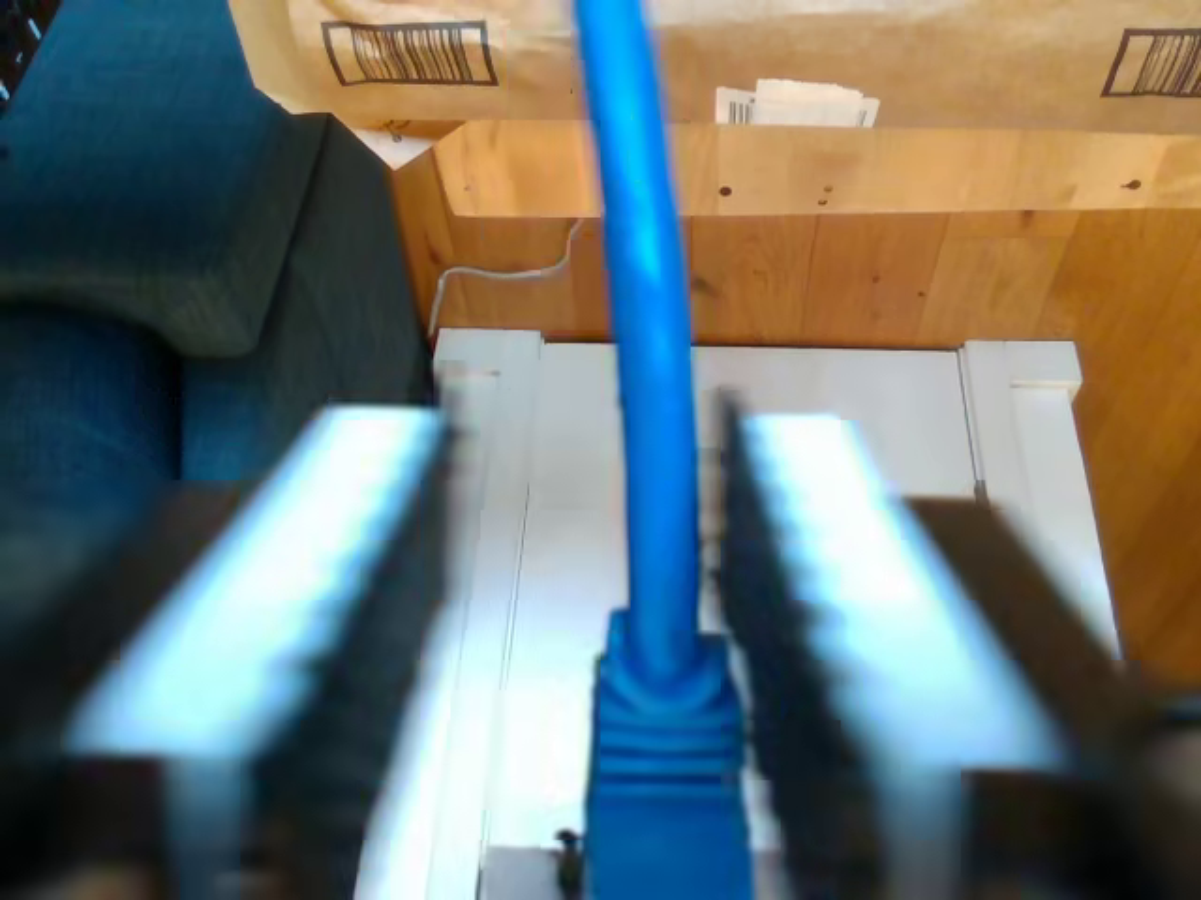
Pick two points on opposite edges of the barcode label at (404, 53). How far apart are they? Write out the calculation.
Actual size ≈ 7.8 cm
Edges: (327, 53), (490, 53)
Apparent size = 490 − 327 = 163 px
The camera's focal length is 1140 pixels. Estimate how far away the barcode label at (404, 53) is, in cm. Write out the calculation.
Depth = focal length × actual size ÷ apparent size = 1140 × 7.8 ÷ 163 = 54.6 cm
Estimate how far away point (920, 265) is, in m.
1.872
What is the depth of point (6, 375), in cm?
102.8
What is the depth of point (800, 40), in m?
0.518
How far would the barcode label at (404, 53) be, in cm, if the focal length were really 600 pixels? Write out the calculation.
Depth = focal length × actual size ÷ apparent size = 600 × 7.8 ÷ 163 = 28.7 cm
